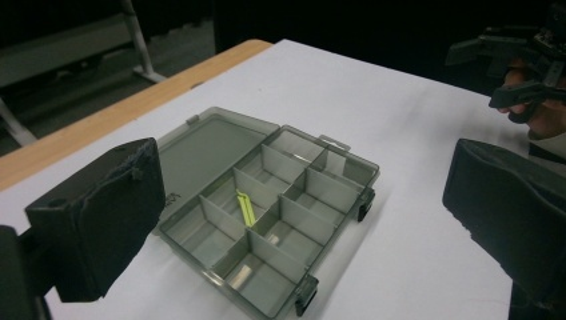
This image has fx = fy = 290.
Between the compartment box at (267, 214) and the spot at (83, 136), how much farther out is the latter? I need it in mm. Answer: about 156 millimetres
Between the spot at (227, 178) and the spot at (216, 27), how much farther out is the latter? I need it in mm. Answer: about 1233 millimetres
Between the spot at (363, 54) and the spot at (98, 22), how much farther out is the latter? I need it in mm. Answer: about 628 millimetres
Distance of the spot at (107, 232) from camera < 26 millimetres? Write 1 for yes and 0 for no. Answer: 0
